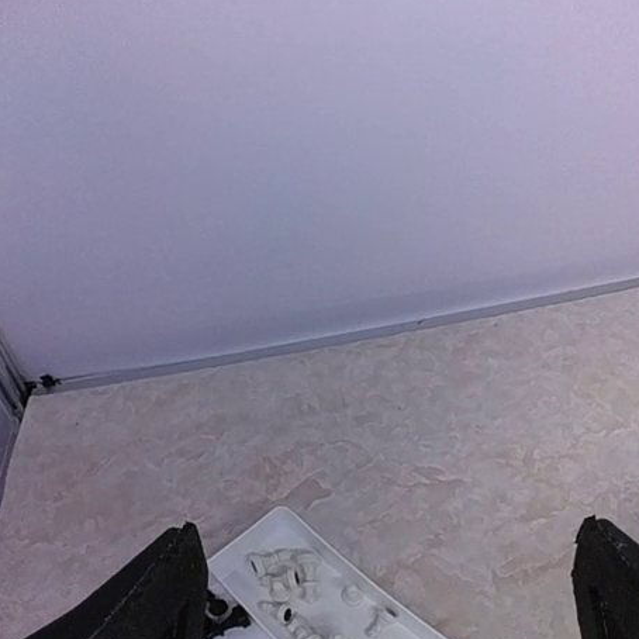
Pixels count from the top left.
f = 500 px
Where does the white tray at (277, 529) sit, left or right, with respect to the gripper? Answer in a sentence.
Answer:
To bring the tool in line with the white tray at (277, 529), nudge it left.
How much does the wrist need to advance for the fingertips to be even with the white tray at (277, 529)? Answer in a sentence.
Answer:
Counting only the direction the gripper points, the white tray at (277, 529) is ahead of the jaw tips by 20.2 centimetres.
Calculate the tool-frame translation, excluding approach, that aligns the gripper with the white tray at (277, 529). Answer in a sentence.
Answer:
The alignment correction needed for the white tray at (277, 529) in gripper coordinates is 8.7 centimetres left and 24.9 centimetres down.
